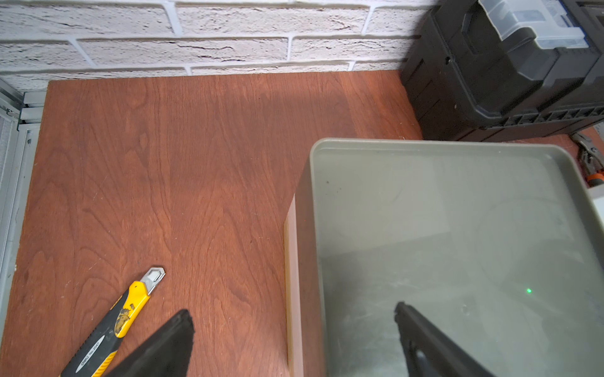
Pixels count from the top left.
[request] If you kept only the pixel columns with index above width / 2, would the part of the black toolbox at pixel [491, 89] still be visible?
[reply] Yes
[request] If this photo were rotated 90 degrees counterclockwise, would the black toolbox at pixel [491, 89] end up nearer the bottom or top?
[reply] Top
